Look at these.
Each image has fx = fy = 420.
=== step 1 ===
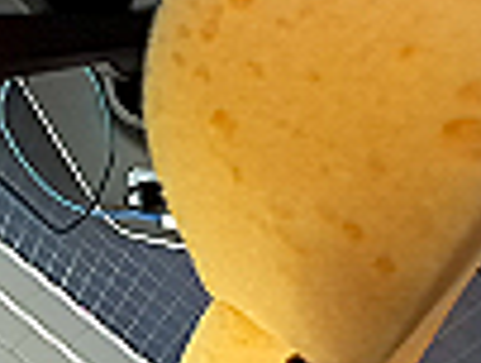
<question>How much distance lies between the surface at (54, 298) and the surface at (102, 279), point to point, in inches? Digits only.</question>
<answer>7.7</answer>
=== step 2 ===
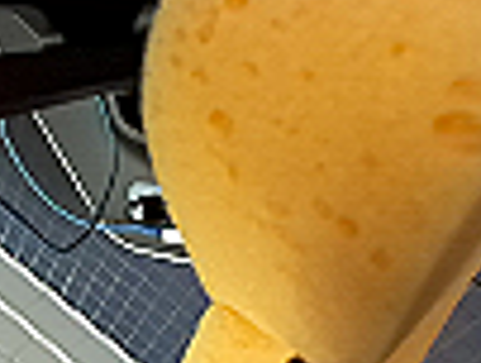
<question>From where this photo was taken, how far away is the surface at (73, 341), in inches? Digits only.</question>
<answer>41.7</answer>
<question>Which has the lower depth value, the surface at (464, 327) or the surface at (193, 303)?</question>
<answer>surface at (464, 327)</answer>
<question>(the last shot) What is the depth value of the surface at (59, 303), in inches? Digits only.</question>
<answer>43.4</answer>
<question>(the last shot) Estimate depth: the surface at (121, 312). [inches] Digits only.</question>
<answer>40.2</answer>
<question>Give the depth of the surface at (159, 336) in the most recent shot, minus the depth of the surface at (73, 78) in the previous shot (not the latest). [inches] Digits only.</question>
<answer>21.4</answer>
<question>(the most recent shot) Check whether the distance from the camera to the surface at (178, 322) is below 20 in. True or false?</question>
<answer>false</answer>
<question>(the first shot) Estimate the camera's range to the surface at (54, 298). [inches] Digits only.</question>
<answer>43.5</answer>
